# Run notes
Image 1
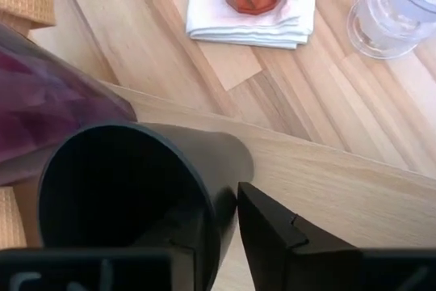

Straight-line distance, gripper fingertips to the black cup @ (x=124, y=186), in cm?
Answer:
approx 5.9 cm
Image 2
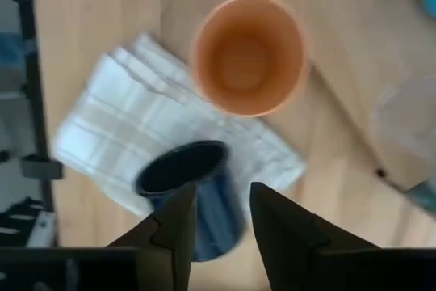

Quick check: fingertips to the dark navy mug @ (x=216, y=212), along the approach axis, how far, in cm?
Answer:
That'd be 10.4 cm.
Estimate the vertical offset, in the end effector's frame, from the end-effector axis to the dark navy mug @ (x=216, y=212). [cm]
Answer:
Just 8.2 cm down.
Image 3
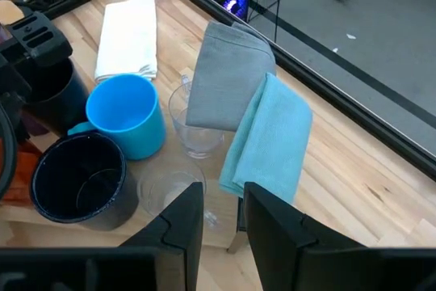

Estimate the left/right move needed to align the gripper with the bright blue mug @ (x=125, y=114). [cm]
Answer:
12.0 cm to the left or so.
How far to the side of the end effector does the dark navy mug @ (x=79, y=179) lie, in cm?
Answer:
I'd say 17.7 cm to the left.
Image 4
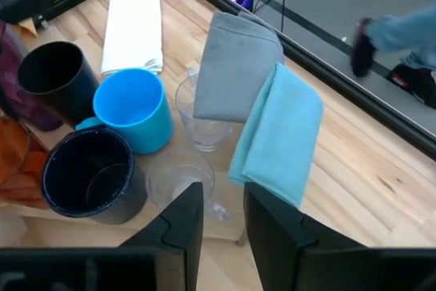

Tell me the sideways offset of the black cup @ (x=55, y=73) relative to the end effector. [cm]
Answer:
About 19.4 cm to the left.
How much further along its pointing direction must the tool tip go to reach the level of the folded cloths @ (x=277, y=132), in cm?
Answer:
About 12.0 cm along the axis.
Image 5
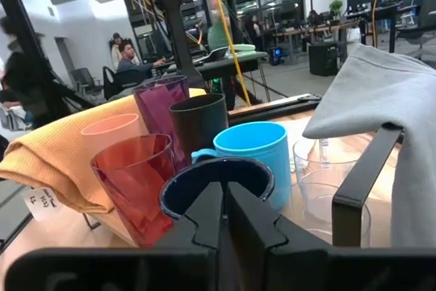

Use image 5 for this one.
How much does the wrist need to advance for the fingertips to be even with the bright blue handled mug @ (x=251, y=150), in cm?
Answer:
I'd say 16.1 cm.
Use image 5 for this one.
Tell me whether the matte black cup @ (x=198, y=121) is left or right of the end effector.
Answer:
Left, as far as I can tell.
